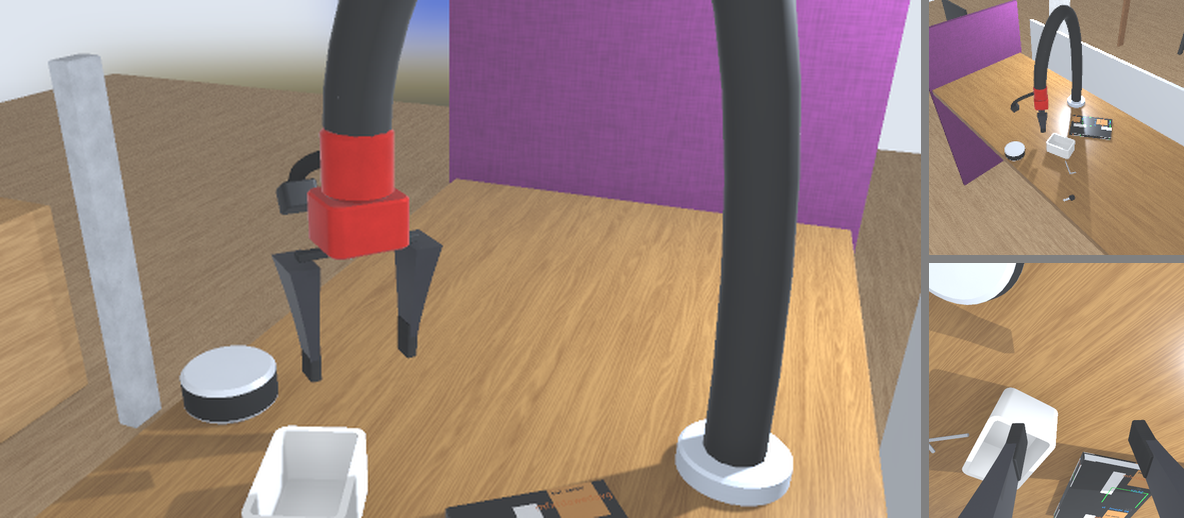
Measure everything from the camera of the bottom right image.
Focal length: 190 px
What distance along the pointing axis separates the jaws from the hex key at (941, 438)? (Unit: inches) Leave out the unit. 3.3
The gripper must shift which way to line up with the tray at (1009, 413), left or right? left
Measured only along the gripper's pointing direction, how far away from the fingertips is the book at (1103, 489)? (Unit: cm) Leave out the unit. 6.7
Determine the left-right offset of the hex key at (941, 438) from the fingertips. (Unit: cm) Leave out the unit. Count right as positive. -17.3
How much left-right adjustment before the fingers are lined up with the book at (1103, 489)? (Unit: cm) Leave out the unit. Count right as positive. 5.4
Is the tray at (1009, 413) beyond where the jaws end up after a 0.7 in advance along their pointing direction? Yep.
